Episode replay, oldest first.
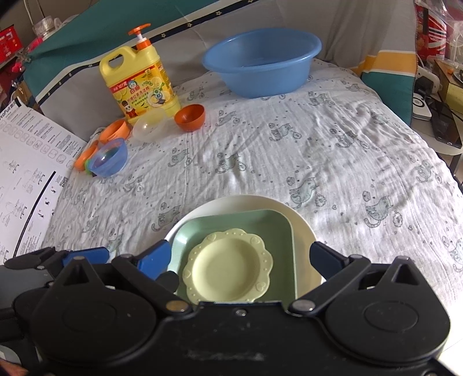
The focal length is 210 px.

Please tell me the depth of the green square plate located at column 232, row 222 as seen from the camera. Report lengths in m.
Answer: The green square plate located at column 232, row 222 sits about 0.251 metres away.
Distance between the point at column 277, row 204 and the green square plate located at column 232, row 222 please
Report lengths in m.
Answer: approx 0.056 metres
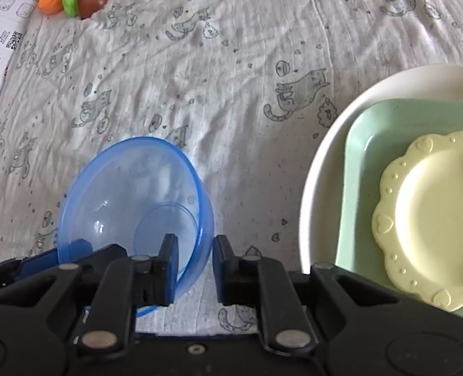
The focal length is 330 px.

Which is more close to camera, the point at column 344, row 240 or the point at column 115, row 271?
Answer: The closer one is the point at column 115, row 271.
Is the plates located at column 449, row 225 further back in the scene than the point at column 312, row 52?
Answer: No.
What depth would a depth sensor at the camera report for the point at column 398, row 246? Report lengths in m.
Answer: Roughly 0.154 metres from the viewpoint.
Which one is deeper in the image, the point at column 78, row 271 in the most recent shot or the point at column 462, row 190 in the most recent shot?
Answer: The point at column 462, row 190 in the most recent shot is the more distant one.
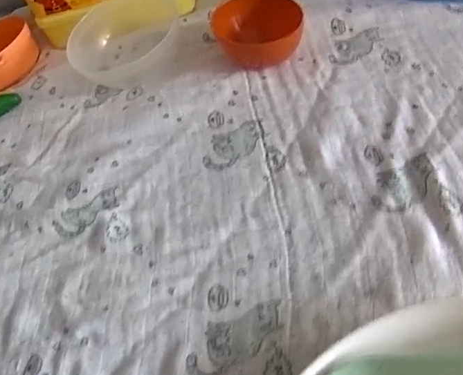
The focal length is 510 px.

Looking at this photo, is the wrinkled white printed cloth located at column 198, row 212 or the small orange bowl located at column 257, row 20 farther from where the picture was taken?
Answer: The small orange bowl, I'd say.
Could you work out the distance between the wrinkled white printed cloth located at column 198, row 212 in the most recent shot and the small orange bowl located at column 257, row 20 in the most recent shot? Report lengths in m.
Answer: 0.170 metres
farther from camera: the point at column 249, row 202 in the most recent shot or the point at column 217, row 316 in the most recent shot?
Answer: The point at column 249, row 202 in the most recent shot is further.
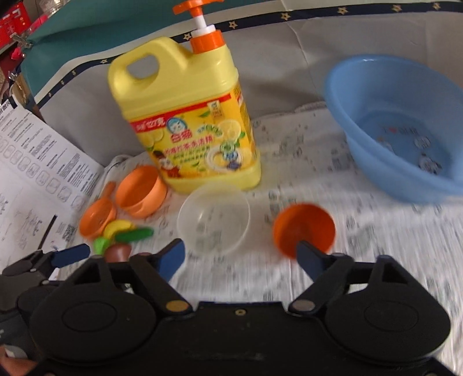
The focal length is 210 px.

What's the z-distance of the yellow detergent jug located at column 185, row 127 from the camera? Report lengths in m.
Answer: Looks like 0.229 metres.
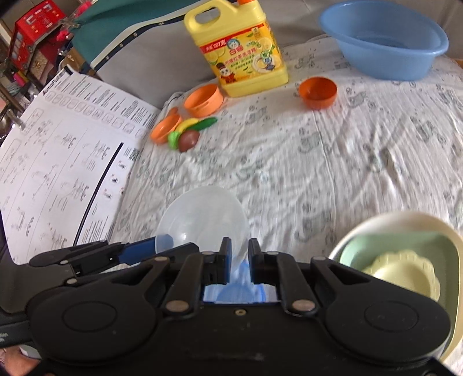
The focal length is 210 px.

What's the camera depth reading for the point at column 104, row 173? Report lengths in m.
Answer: I'd say 0.504 metres.
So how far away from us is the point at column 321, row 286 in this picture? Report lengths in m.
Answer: I'd estimate 0.070 metres.
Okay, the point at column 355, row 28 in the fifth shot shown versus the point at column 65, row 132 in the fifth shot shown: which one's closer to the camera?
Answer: That's the point at column 355, row 28 in the fifth shot shown.
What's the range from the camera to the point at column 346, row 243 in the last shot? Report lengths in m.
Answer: It's roughly 0.199 metres from the lens.
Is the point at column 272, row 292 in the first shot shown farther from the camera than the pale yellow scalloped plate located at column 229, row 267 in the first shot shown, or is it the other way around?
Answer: The pale yellow scalloped plate located at column 229, row 267 in the first shot shown.
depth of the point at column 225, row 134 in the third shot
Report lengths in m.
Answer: 0.333 metres.
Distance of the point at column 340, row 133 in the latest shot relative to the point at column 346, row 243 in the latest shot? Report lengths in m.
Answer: Looks like 0.173 metres.
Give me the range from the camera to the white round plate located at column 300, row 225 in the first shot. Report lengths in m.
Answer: The camera is 0.215 metres from the white round plate located at column 300, row 225 in the first shot.
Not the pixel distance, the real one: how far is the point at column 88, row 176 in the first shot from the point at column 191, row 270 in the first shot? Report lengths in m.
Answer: Looks like 0.437 metres.
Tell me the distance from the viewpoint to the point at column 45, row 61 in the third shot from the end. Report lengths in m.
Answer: It's about 0.460 metres away.
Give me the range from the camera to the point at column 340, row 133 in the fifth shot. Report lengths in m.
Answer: Looks like 0.292 metres.
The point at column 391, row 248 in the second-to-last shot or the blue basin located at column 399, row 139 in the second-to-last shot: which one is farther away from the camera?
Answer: It would be the blue basin located at column 399, row 139 in the second-to-last shot.
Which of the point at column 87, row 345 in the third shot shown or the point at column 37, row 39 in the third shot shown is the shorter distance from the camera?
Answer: Looks like the point at column 87, row 345 in the third shot shown.
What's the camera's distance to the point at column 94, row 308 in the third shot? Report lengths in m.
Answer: 0.264 metres from the camera.
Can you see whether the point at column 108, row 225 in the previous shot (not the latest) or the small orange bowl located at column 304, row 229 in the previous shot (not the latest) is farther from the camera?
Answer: The point at column 108, row 225 in the previous shot (not the latest), I'd say.
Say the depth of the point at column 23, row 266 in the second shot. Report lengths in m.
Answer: Looks like 0.169 metres.
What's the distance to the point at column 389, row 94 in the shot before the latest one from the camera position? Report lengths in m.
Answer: 0.280 metres or so.
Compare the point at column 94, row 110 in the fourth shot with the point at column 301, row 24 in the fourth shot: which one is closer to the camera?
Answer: It's the point at column 301, row 24 in the fourth shot.
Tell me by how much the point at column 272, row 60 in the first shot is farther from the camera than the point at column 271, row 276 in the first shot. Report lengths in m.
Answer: I'd say 0.322 metres.
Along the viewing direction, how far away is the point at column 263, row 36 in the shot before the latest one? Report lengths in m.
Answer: The camera is 0.291 metres from the point at column 263, row 36 in the shot before the latest one.
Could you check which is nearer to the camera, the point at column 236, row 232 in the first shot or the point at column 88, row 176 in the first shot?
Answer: The point at column 236, row 232 in the first shot, I think.
